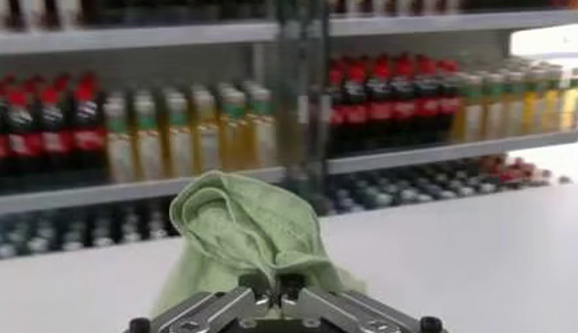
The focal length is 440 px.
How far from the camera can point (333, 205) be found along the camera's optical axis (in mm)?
1350

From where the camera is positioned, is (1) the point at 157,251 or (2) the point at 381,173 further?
(2) the point at 381,173

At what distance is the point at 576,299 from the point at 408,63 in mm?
948

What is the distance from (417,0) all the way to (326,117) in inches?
18.30

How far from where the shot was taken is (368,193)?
4.384 ft

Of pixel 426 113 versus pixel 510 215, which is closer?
pixel 510 215

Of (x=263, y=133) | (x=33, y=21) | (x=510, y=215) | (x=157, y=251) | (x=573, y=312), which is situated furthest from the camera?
(x=263, y=133)

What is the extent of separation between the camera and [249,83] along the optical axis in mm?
1206

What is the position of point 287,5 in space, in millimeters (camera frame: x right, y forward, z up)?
(-7, 1012, 365)

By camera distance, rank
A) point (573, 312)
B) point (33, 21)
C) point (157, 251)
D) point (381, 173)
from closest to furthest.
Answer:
point (573, 312)
point (157, 251)
point (33, 21)
point (381, 173)

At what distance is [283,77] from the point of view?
1.097 metres

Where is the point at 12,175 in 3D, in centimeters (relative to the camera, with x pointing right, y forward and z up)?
(-64.5, 96.1, -2.0)

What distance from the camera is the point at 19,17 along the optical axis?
91.9cm

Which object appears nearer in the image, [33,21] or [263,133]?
[33,21]

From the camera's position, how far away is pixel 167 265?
0.550 meters

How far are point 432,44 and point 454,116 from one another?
403 millimetres

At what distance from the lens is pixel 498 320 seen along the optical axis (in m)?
0.466

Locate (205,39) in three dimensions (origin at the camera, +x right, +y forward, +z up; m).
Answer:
(-0.193, 0.997, 0.291)

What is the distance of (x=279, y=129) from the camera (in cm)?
114.6

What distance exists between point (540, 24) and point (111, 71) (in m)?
1.244

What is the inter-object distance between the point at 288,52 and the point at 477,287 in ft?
2.278

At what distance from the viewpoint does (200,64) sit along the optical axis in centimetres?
133.9

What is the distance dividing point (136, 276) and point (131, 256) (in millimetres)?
53
